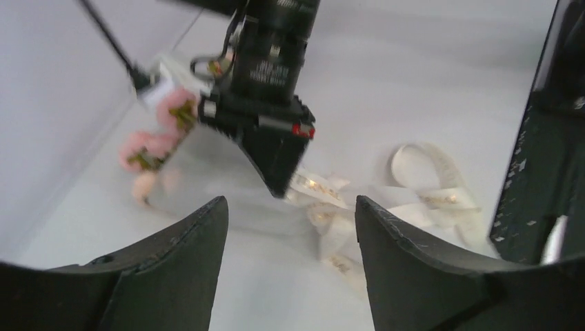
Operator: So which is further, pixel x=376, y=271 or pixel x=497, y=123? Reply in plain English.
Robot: Probably pixel x=497, y=123.
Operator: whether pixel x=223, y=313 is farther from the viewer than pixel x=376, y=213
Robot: yes
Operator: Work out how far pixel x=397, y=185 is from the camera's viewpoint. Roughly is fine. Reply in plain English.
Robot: The camera is 15 inches from pixel x=397, y=185.
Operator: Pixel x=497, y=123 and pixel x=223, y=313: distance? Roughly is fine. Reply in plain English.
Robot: ~17 inches
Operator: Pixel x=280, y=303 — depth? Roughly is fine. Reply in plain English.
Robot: Somewhere near 14 inches.
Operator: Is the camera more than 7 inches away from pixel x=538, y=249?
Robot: yes
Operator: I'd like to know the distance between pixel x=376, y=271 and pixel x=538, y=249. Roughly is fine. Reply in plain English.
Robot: The distance is about 12 inches.
